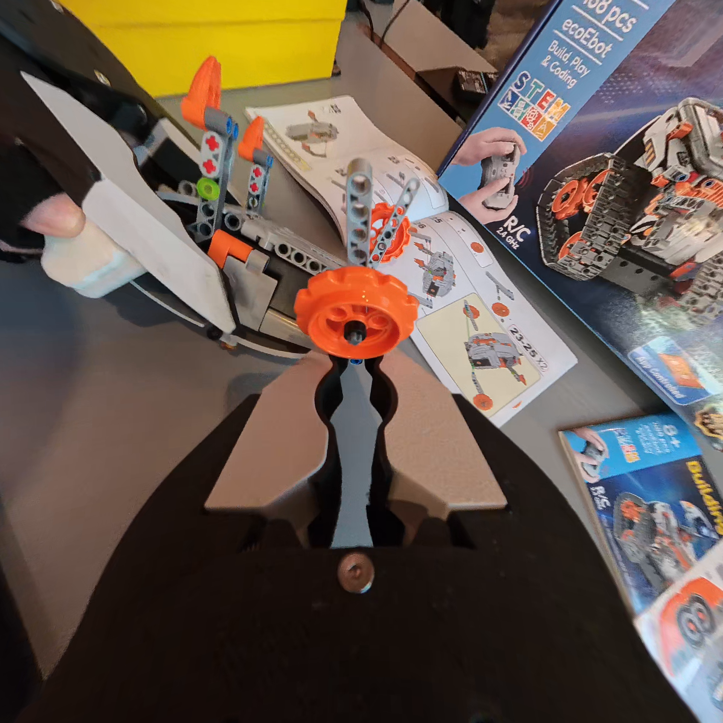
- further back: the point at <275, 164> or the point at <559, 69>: point at <275, 164>
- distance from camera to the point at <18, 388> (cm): 16
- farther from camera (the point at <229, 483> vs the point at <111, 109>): point at <111, 109>
